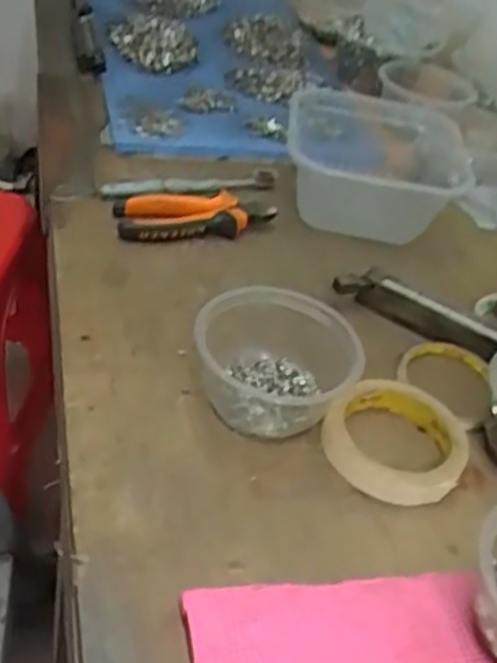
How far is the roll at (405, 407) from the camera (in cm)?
55.5
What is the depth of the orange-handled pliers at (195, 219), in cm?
72.4
